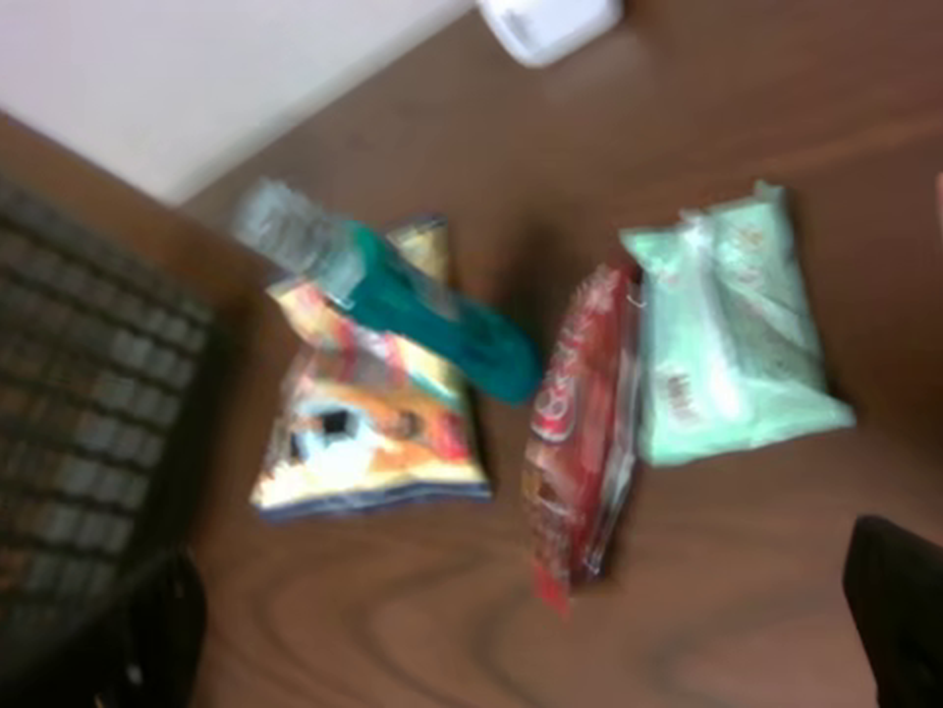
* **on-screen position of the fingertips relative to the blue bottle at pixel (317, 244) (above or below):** below
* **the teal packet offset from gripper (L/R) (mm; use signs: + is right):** 90
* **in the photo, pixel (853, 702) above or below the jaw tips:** below
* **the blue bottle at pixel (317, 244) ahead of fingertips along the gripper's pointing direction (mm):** 196
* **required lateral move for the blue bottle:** left
